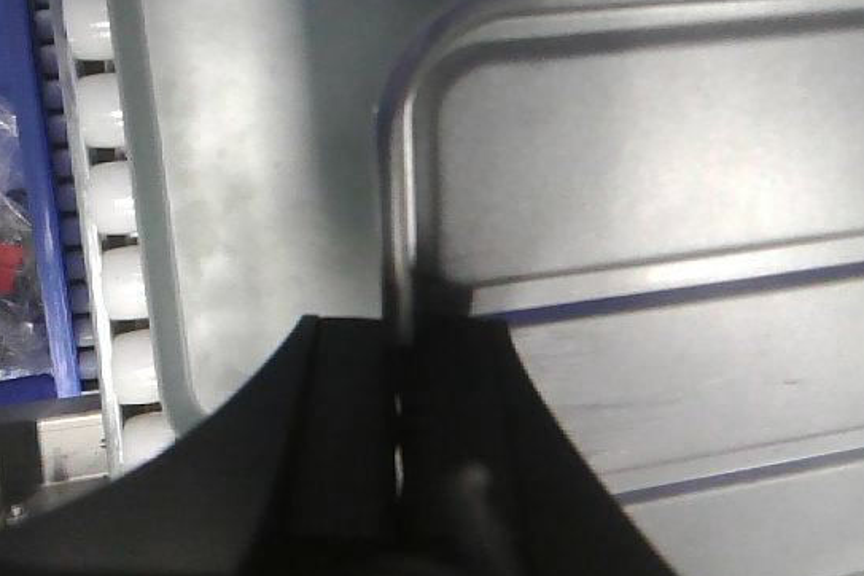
Q: Can I get the width of the white rollers (cm)? Leave out the unit.
A: 1.5
Q: Give me a length estimate for the white rollers. (Unit: cm) Leave out the unit.
A: 3.0
Q: How far does the white rollers lie from the point of view of this shot (cm)? Leave out the unit.
A: 30.0
